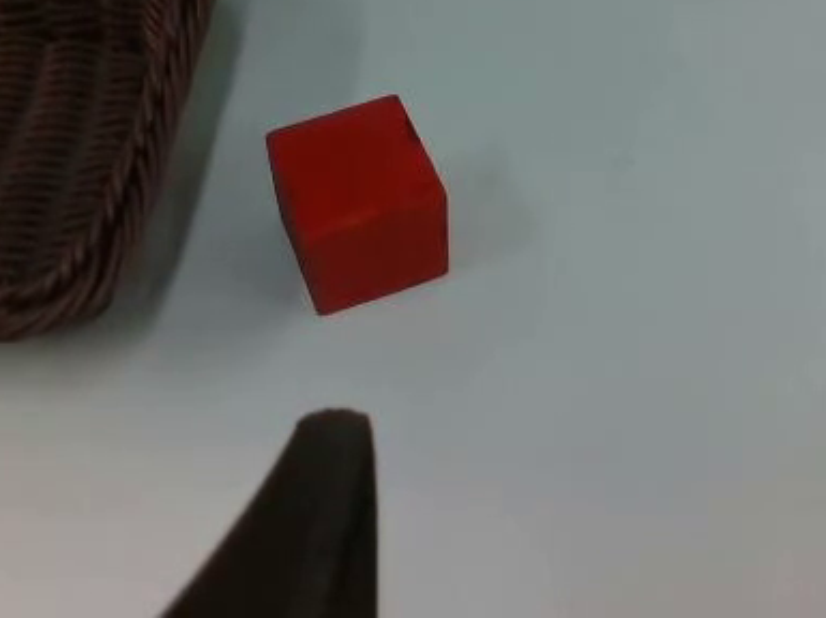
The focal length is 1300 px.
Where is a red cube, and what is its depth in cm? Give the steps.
Pixel: (359, 189)
Opposite edges: (334, 114), (390, 292)
Span in pixels = sqrt((390 - 334)^2 + (292 - 114)^2) = 187 px
Physical span: about 6.5 cm
Distance = focal length * physical span / span in pixels = 1300 * 6.5 / 187 = 45.2 cm
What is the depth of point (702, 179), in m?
0.49
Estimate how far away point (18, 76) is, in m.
0.52
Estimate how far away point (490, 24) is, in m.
0.55
